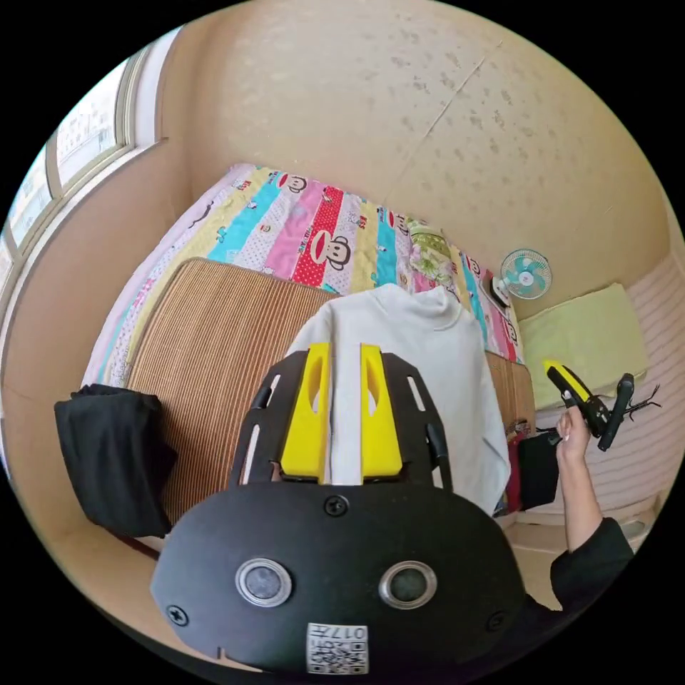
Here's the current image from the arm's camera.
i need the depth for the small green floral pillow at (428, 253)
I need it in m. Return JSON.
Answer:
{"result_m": 0.95}
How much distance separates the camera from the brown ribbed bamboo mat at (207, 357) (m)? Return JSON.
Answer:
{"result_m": 0.48}
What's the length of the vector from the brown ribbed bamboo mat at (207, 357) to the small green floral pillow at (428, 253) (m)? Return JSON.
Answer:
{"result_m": 1.08}
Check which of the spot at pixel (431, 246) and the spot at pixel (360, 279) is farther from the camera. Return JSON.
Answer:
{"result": "spot at pixel (431, 246)"}
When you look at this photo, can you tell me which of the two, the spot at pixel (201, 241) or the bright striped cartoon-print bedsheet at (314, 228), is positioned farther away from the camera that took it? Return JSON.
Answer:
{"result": "bright striped cartoon-print bedsheet at (314, 228)"}
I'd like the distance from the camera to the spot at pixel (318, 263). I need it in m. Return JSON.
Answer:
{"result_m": 0.72}
